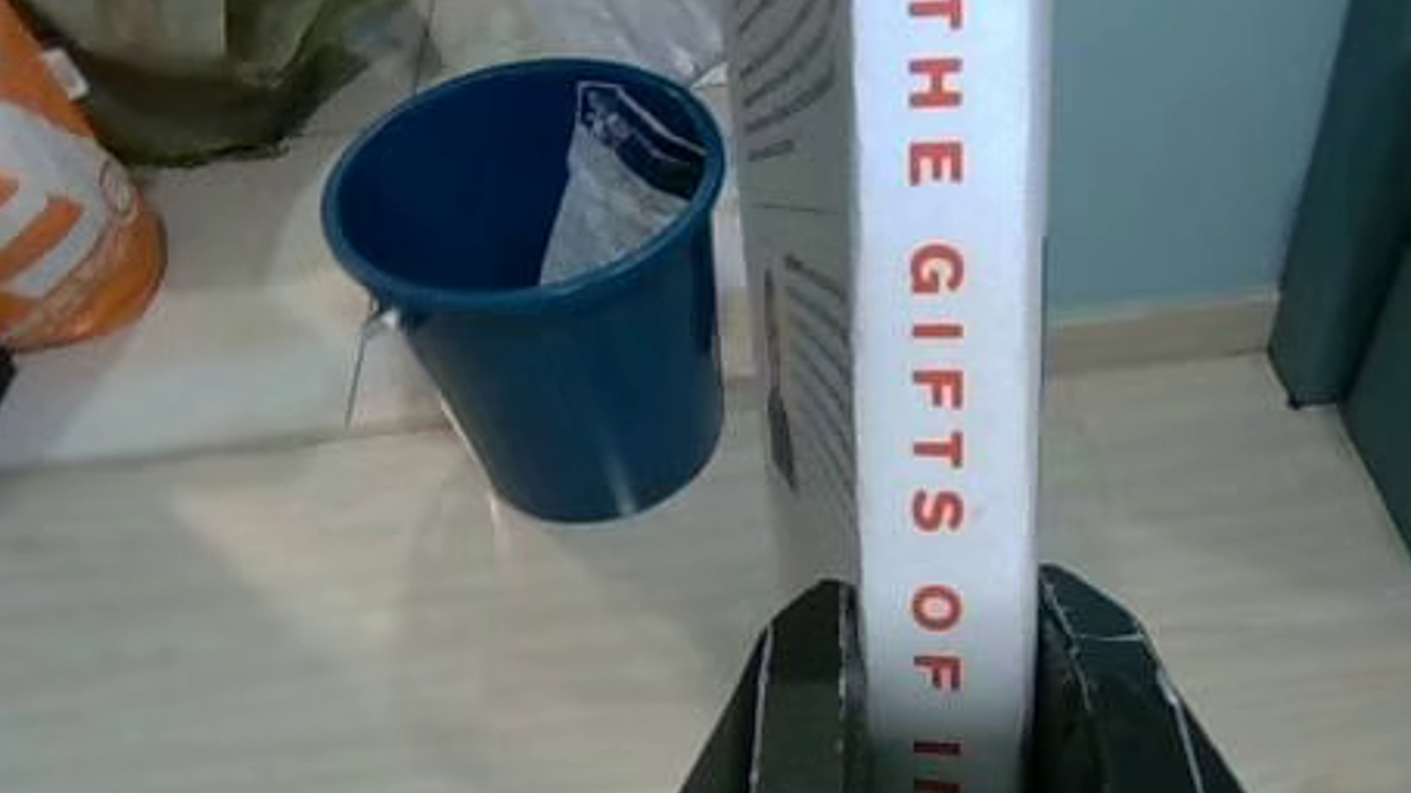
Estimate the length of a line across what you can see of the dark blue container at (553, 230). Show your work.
Physical size ≈ 34.4 cm
Endpoints: (452, 83), (707, 455)
Apparent size = √((707 - 452)² + (455 - 83)²) = 451 px
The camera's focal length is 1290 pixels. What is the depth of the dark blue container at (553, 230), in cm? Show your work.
Depth = focal length · physical size / apparent size = 1290 · 34.4 / 451 = 98.4 cm
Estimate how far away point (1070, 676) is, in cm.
8.5
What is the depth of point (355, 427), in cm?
112.0
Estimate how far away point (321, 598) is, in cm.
99.8
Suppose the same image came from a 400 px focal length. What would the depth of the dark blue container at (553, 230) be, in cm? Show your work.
Depth = focal length · physical size / apparent size = 400 · 34.4 / 451 = 30.5 cm
